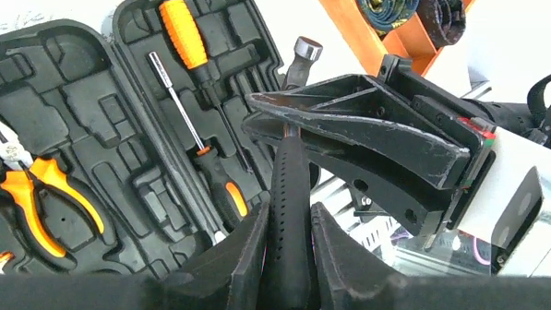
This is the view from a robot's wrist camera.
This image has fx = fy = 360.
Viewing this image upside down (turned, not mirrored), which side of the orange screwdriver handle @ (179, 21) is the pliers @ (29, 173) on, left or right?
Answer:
right
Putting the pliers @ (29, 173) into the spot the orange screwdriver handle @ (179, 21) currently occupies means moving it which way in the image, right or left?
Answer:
right
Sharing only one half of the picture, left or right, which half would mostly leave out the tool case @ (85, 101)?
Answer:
right
